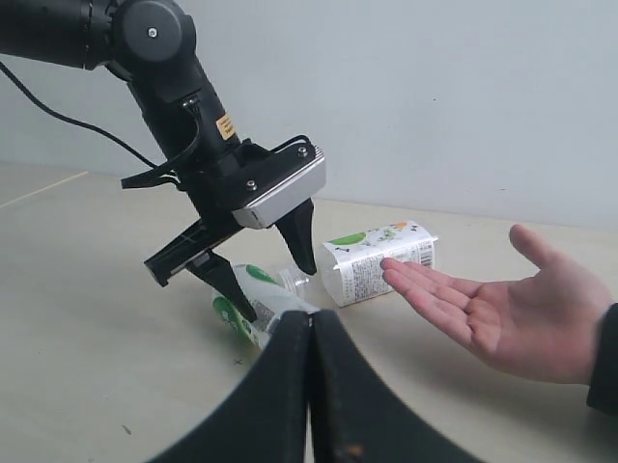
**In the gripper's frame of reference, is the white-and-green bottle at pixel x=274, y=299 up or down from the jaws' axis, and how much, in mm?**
151 down

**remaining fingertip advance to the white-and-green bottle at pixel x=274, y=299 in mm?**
276

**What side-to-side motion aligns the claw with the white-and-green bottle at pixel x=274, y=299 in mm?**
28 to the left

